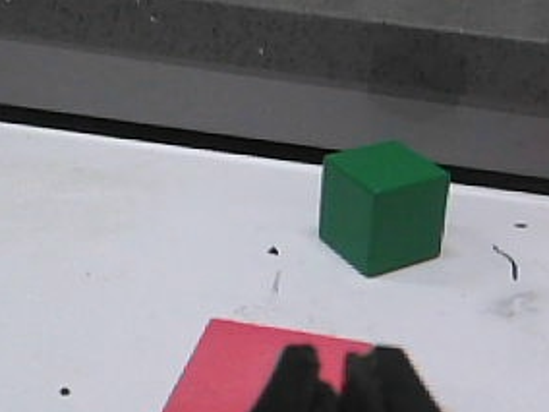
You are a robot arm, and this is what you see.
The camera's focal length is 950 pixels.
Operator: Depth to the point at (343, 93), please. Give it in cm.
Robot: Close to 57 centimeters.
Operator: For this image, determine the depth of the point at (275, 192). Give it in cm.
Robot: The camera is 55 centimeters from the point at (275, 192).
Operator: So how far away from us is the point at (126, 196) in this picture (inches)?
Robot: I'd estimate 21 inches.
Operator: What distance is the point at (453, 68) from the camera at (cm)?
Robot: Somewhere near 55 centimeters.
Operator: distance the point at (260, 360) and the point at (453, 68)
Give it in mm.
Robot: My estimate is 287 millimeters.
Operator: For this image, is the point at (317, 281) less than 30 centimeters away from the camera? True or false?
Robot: False.
